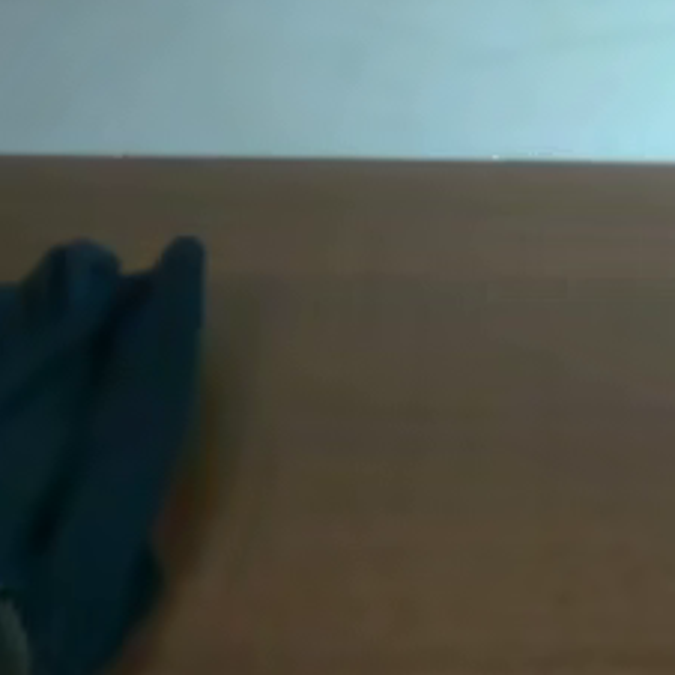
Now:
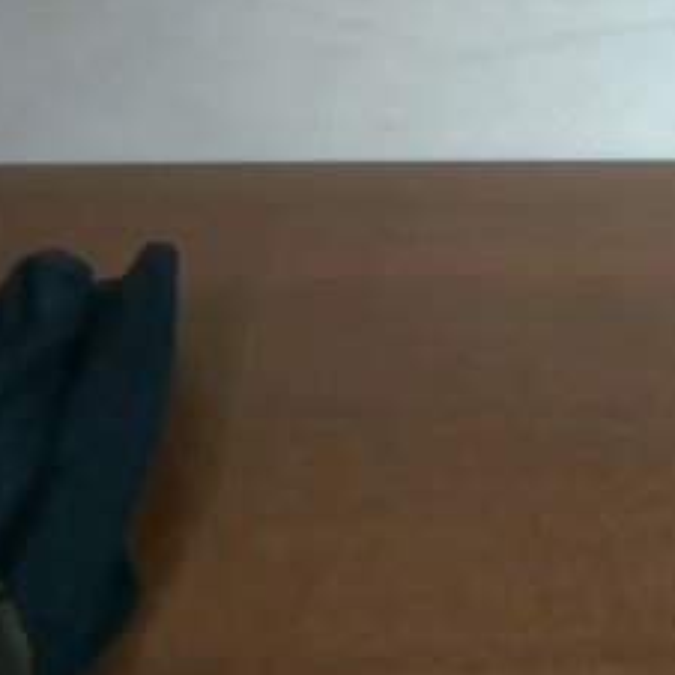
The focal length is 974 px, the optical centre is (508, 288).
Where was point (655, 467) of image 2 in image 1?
[674, 471]
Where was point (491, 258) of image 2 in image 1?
[511, 258]
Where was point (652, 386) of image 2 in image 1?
[671, 390]
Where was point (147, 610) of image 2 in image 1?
[169, 602]
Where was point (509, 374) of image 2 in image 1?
[528, 375]
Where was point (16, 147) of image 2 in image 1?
[41, 139]
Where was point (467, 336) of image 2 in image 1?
[487, 335]
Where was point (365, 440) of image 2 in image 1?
[386, 437]
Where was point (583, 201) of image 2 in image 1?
[604, 203]
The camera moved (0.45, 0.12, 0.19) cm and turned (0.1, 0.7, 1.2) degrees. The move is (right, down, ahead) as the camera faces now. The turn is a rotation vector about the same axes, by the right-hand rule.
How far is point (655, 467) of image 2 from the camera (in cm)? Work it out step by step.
Same point in image 1: (674, 471)
Lens distortion: small
Without the rotation = (674, 471) rotated by (-0.1, -0.7, -1.2) degrees = (666, 469)
Shift in x = 666 − 655 = 11 px
Pixels from centre = 666 − 508 = 158 px
Depth = (focal length × move right − pixels from centre × move ahead) / shift = (974 × 0.45 − 158 × 0.19) / 11 = (438.3 − 30.02) / 11 = 408.28 / 11 = 37.1 cm
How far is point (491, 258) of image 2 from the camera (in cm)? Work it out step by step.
Same point in image 1: (511, 258)
Lens distortion: small
Without the rotation = (511, 258) rotated by (-0.1, -0.7, -1.2) degrees = (498, 260)
Shift in x = 498 − 491 = 7 px, too small to triangulate
Depth by eye ≈ 51.3 cm
